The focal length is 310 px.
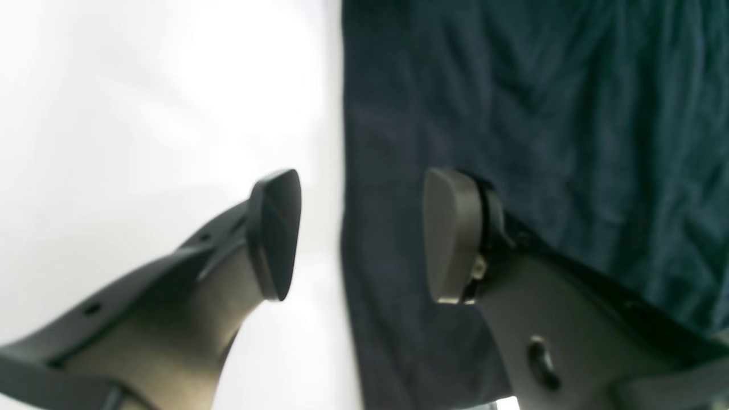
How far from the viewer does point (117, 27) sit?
0.431ft

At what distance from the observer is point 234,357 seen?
18.3cm

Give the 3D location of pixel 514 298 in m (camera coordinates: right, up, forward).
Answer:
(0.035, -0.022, 0.075)

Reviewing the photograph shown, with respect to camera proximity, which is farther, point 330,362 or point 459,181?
point 330,362

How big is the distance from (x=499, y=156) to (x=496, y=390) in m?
0.14

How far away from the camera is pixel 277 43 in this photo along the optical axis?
131 millimetres

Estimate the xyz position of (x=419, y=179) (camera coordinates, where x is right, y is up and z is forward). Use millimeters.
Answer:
(23, 14, 147)

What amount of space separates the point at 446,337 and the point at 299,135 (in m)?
0.13

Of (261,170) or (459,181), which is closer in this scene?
(459,181)

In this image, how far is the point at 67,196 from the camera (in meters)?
0.16

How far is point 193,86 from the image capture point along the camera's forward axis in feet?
0.45

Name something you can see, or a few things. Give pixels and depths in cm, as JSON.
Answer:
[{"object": "t-shirt", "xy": [541, 113], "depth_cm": 14.5}, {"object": "bare table", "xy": [142, 85], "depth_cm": 13.9}]

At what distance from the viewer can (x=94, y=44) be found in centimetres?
13.4

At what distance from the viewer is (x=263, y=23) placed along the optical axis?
12.8 centimetres

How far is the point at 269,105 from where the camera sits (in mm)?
139

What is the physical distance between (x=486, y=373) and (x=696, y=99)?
175mm

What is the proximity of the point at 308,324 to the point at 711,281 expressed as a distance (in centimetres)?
23.2
